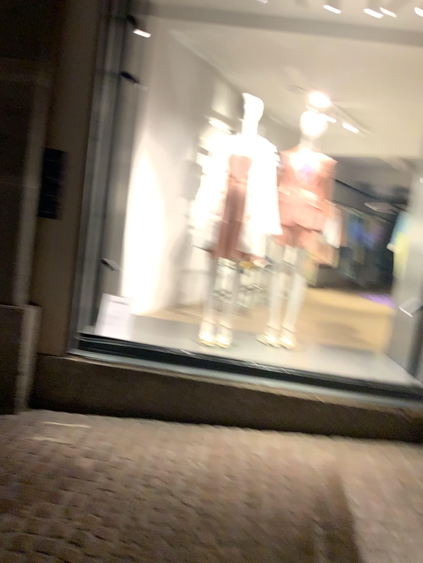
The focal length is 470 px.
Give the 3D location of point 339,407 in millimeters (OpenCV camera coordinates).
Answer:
(848, 869, 3082)

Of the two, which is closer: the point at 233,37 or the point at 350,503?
the point at 350,503

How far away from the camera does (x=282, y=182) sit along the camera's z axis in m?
3.49

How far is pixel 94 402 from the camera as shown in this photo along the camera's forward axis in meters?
3.15

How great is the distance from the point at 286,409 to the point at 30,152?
2.35 m

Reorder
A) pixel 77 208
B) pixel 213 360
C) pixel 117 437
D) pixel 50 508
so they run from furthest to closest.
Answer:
pixel 213 360, pixel 77 208, pixel 117 437, pixel 50 508

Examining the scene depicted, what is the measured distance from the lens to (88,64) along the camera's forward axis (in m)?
3.04

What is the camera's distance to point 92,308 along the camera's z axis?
335cm

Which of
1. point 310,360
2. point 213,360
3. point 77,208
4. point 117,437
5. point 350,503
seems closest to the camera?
point 350,503

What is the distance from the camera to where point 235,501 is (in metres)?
2.28

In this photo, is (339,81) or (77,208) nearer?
(77,208)

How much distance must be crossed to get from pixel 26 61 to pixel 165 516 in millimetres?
2719

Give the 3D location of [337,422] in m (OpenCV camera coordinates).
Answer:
(0.84, 0.98, 3.10)

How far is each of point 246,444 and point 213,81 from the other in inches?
101

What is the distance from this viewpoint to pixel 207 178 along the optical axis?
11.3 feet

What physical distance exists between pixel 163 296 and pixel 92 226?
4.39ft

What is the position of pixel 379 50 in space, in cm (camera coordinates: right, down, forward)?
(138, -184, 382)

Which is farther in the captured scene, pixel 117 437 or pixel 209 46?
pixel 209 46

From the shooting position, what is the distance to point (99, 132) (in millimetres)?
3123

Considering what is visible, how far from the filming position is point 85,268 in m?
3.14

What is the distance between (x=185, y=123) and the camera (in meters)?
3.50

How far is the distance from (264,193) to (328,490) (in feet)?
6.58

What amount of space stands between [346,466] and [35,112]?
2810 mm
